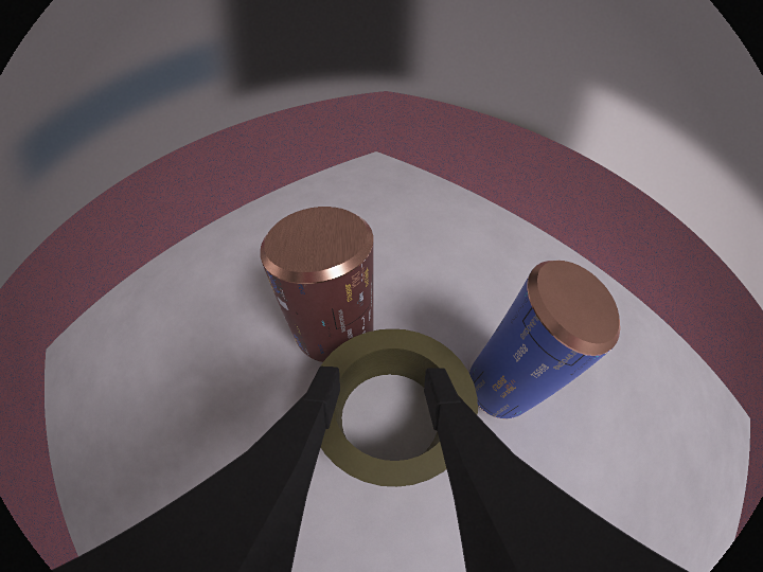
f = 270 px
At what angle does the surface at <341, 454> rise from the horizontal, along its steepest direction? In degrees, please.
Around 0 deg
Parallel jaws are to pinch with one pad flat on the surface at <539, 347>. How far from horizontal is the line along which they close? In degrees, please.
Around 0 deg
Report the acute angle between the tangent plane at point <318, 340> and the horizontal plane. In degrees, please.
Around 90 deg
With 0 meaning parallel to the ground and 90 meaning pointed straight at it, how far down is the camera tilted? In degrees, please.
Around 49 deg
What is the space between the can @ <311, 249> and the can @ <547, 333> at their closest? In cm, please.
Around 9 cm
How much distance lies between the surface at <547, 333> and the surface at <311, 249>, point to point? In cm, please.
Around 14 cm
